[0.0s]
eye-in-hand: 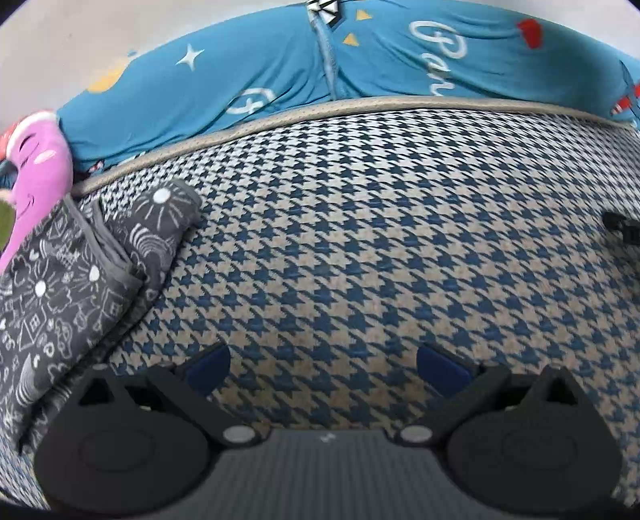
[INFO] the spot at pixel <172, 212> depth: 23.9 cm.
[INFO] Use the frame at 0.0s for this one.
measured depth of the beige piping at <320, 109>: 37.0 cm.
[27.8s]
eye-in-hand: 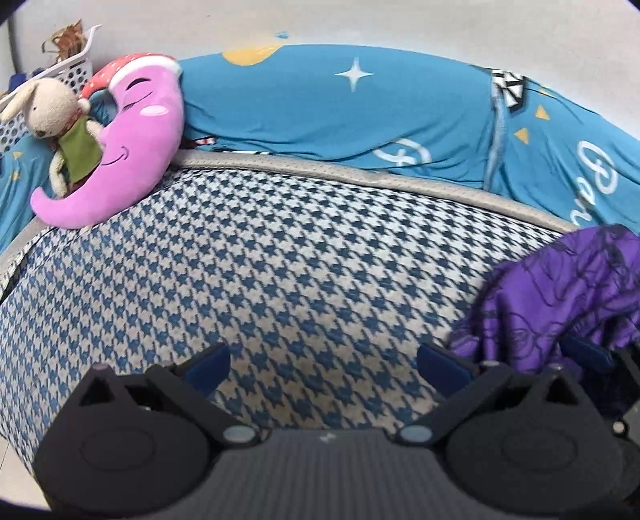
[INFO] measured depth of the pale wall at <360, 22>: 34.7 cm.
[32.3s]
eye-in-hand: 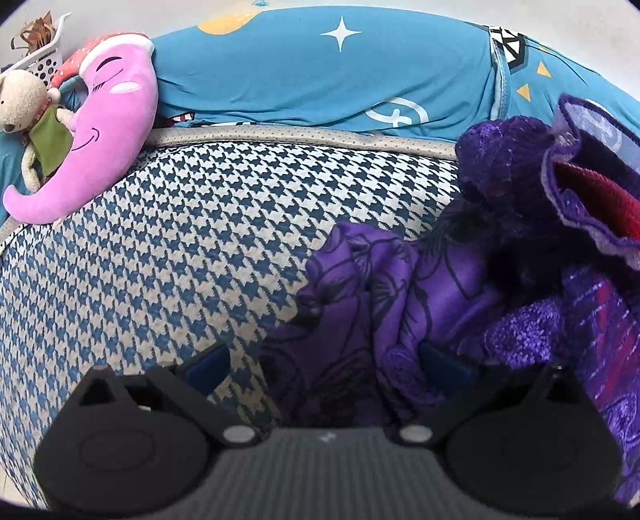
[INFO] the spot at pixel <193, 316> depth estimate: 21.2 cm.
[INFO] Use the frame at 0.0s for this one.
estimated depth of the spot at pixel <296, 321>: 20.9 cm.
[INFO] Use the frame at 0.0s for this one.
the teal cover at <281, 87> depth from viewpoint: 36.8 cm.
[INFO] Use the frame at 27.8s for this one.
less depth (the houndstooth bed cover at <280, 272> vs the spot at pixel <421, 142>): The houndstooth bed cover at <280, 272>.
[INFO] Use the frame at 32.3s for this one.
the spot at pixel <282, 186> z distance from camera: 29.3 cm.
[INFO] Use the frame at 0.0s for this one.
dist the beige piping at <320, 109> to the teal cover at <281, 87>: 6.8 cm.
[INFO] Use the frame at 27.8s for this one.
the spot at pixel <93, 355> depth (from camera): 22.2 cm.
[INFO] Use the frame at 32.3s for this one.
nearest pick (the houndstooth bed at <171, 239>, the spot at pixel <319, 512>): The spot at pixel <319, 512>.
